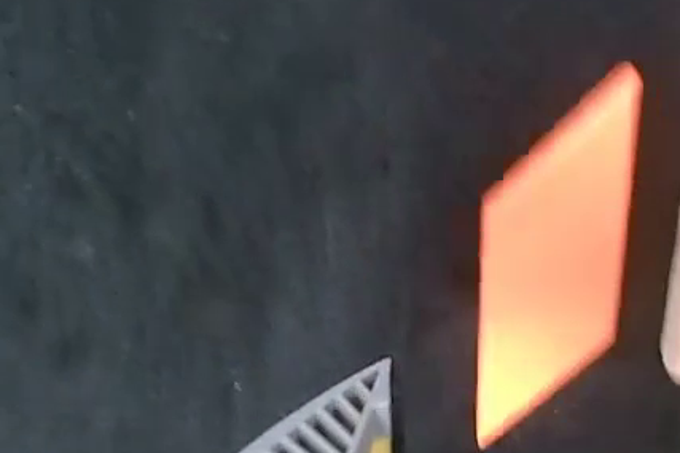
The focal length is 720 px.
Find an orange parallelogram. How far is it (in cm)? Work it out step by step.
Position in the image: (556, 214)
Endpoints: (481, 248), (624, 263)
Size in the image = sqrt((624 - 481)^2 + (263 - 248)^2) = 144 px
Physical size ≈ 2.7 cm
Depth = focal length * physical size / size in the image = 720 * 2.7 / 144 = 13.5 cm
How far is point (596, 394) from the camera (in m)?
0.146
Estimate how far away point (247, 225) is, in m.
0.131
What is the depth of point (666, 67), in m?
0.121
